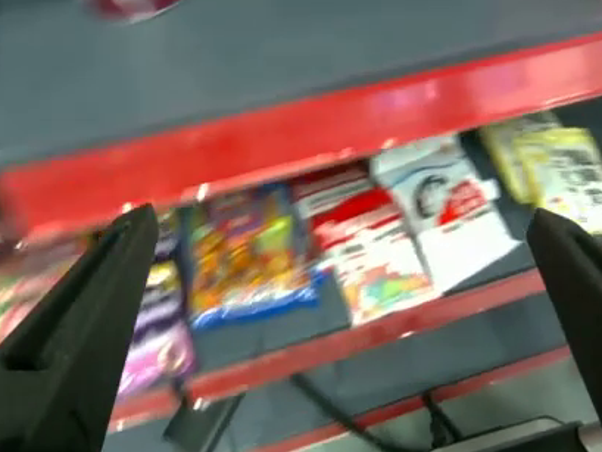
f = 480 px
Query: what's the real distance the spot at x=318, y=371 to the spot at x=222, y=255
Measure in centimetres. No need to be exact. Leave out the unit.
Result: 44
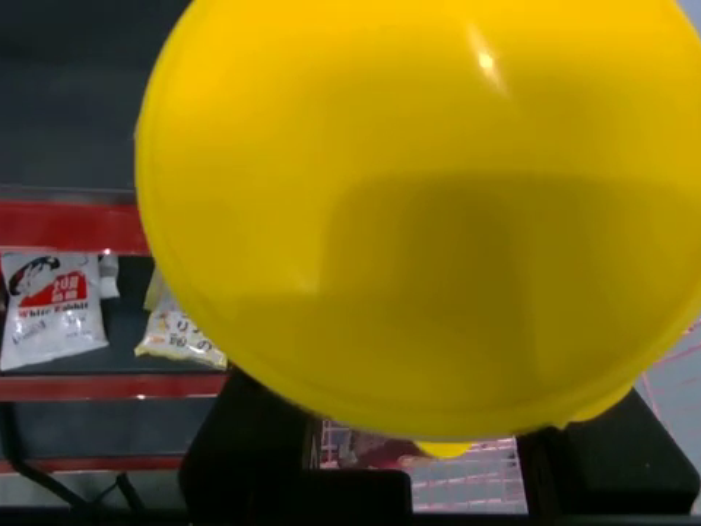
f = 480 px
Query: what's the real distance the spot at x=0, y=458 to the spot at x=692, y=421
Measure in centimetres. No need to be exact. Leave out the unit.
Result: 164
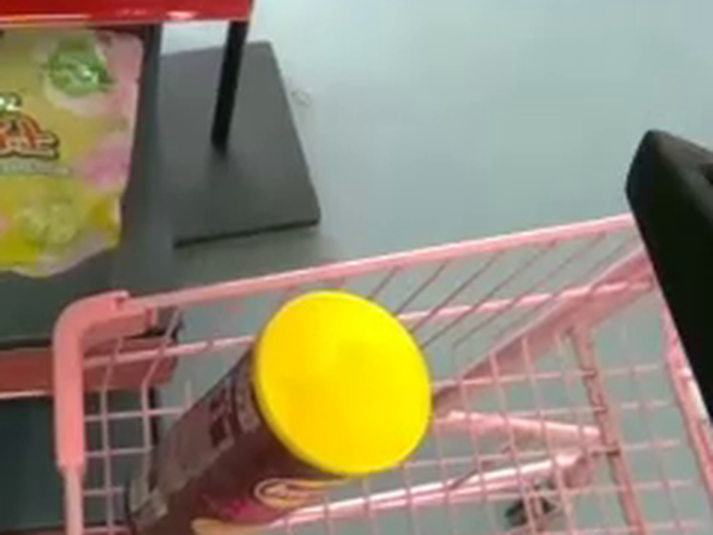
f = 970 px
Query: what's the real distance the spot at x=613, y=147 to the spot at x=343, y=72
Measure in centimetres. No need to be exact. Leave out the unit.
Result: 40
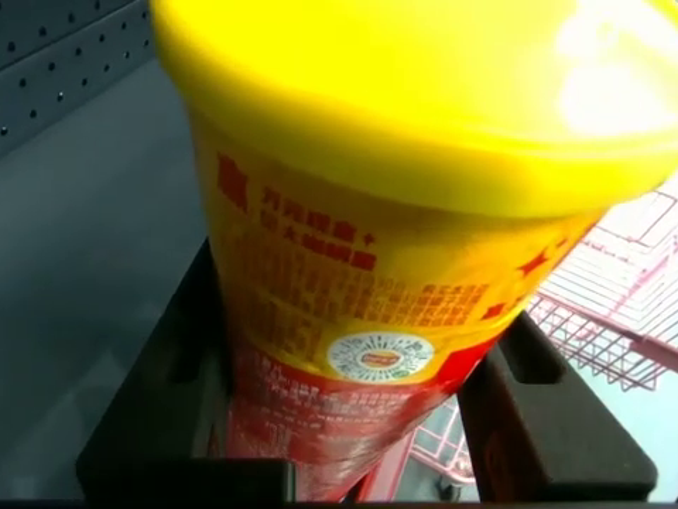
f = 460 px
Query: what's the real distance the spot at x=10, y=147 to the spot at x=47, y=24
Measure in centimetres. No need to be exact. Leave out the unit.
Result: 9
